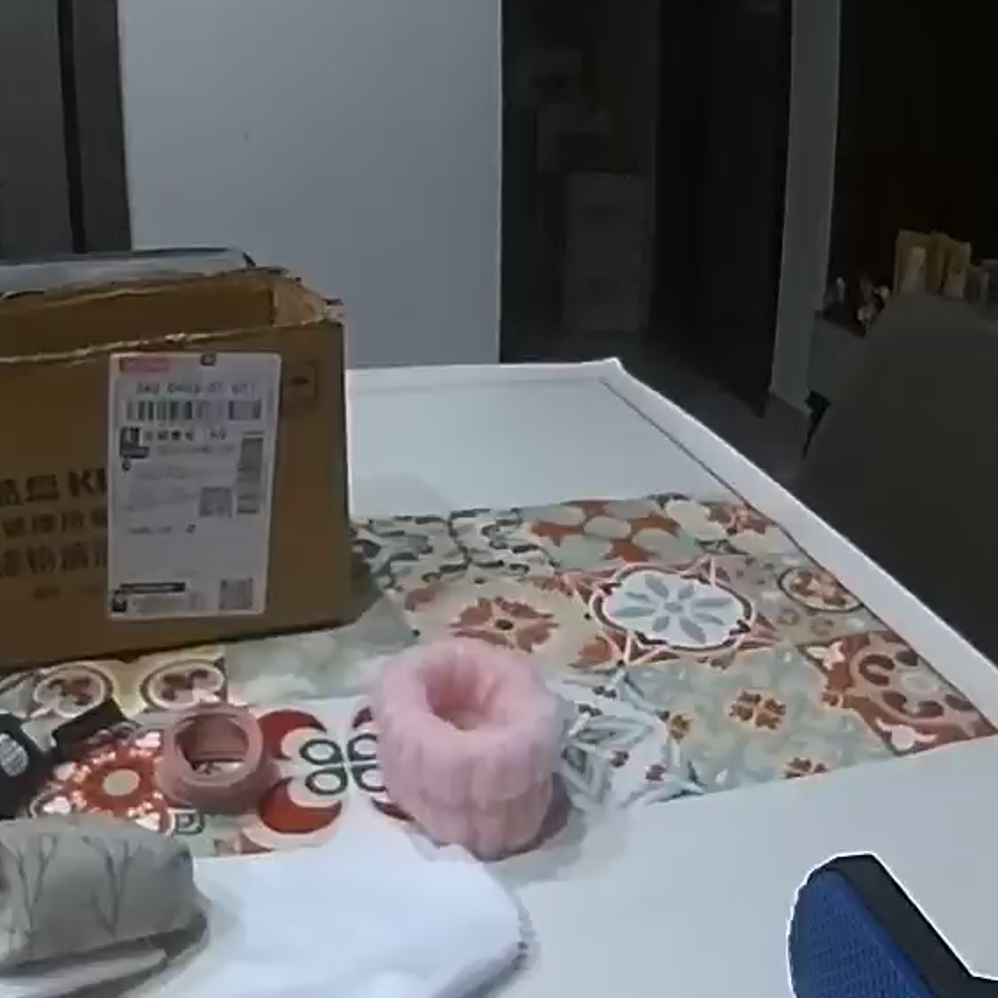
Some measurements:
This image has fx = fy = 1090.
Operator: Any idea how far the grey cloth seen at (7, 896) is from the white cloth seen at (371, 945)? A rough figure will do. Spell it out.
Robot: One hundred eighteen millimetres.
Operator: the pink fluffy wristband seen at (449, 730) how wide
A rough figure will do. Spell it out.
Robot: Sixty-one millimetres.
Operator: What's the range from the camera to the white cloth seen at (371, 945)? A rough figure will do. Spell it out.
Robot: Three hundred thirty-nine millimetres.
